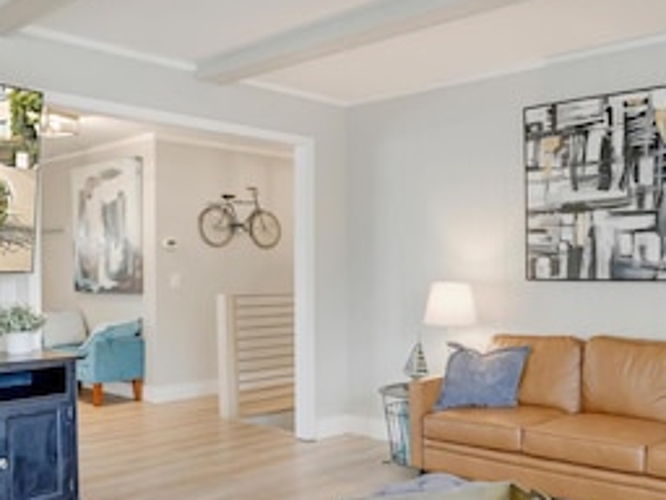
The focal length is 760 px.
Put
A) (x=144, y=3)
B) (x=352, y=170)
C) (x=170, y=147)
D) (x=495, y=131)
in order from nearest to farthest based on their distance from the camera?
(x=144, y=3)
(x=495, y=131)
(x=352, y=170)
(x=170, y=147)

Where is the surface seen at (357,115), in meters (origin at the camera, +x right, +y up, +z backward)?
(0.23, 1.01, -5.85)

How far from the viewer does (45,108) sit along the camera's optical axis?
441 centimetres

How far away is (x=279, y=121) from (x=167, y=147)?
8.04 ft

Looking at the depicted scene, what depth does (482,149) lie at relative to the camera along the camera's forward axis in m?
4.95

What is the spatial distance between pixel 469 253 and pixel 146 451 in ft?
8.48

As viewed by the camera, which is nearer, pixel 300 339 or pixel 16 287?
pixel 16 287

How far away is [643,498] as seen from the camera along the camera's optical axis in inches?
127

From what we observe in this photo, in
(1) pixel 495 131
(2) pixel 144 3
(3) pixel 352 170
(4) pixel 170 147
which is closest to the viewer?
(2) pixel 144 3

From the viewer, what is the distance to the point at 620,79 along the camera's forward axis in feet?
13.8

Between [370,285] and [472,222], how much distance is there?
1062mm

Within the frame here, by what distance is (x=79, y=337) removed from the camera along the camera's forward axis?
8.15 m

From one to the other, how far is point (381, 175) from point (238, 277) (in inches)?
118

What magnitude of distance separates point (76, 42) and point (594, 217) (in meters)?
3.06

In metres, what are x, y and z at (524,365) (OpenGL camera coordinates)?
(1.13, -0.67, -4.30)

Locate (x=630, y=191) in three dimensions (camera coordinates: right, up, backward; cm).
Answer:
(169, 33, -411)

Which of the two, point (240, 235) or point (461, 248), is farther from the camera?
point (240, 235)

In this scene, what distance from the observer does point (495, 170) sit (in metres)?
4.87

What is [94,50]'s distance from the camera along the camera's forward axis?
4.58m

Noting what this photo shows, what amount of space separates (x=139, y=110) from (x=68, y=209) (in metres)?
4.53

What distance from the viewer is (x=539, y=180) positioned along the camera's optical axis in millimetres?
4560

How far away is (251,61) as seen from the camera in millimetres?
4548

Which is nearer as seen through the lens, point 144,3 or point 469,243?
point 144,3
